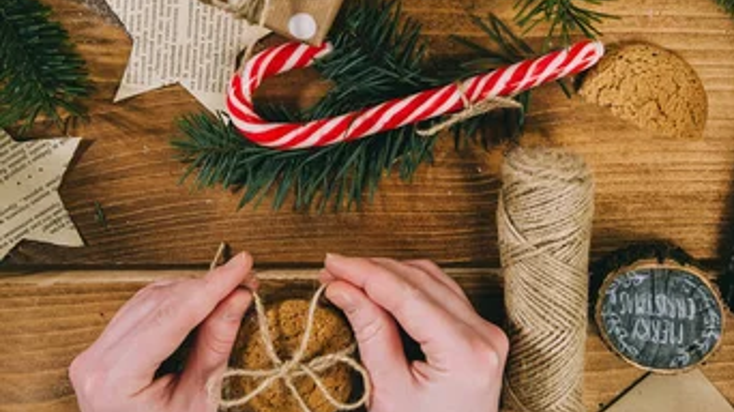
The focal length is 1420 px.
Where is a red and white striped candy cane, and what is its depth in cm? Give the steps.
Pixel: (393, 108)
Opposite edges: (230, 112), (599, 56)
Size in the image = sqrt((599 - 230)^2 + (112 - 56)^2) = 373 px
Real size ≈ 16.8 cm
Distance = focal length * real size / size in the image = 1420 * 16.8 / 373 = 64.0 cm
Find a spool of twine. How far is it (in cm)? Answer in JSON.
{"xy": [546, 320], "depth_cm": 64.6}
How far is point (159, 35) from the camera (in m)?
0.687
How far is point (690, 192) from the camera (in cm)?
69.9
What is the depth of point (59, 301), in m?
0.693
